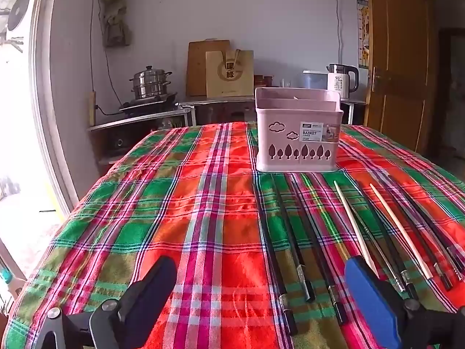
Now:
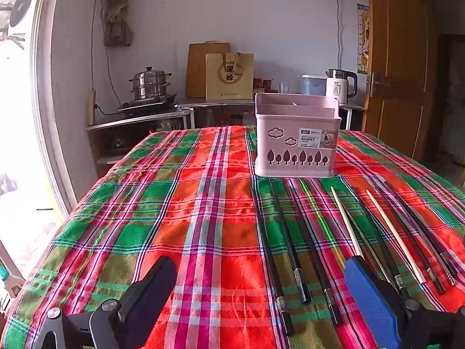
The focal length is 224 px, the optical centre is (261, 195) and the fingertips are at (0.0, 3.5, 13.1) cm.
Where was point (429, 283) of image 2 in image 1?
[436, 278]
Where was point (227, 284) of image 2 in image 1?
[228, 282]
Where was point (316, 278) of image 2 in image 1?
[319, 274]
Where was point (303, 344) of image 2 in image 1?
[307, 344]
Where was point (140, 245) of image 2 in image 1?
[139, 243]
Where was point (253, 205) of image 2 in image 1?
[255, 201]
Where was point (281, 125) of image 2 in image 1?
[282, 119]
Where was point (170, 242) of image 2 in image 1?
[170, 240]
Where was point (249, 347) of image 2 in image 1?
[250, 348]
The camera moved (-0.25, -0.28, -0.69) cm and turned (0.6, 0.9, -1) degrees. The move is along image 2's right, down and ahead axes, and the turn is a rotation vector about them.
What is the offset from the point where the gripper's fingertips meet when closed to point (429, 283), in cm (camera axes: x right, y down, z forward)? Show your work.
Same point in image 1: (436, 278)
Lens distortion: too large to triangulate
Depth ≈ 18.0 cm
Right of the camera ≈ 18.5 cm
Down from the camera ≈ 9.6 cm
Offset = (right, down, depth) - fingertips = (18.5, 9.6, 18.0) - (0.0, 3.5, 13.1) = (18.5, 6.1, 4.9) cm
Between the fingers? no
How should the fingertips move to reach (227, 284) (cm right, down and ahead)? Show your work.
Same point in image 1: (228, 282)
Lens distortion: small
With the camera's turn undone = (228, 282) rotated by (-0.6, -0.9, 1) degrees = (223, 284)
Disparity in x = 223 - 227 = -4 px, too small to triangulate
Depth ≈ 19.5 cm
Right of the camera ≈ -3.1 cm
Down from the camera ≈ 8.3 cm
Offset = (right, down, depth) - fingertips = (-3.1, 8.3, 19.5) - (0.0, 3.5, 13.1) = (-3.1, 4.8, 6.4) cm
Between the fingers? no
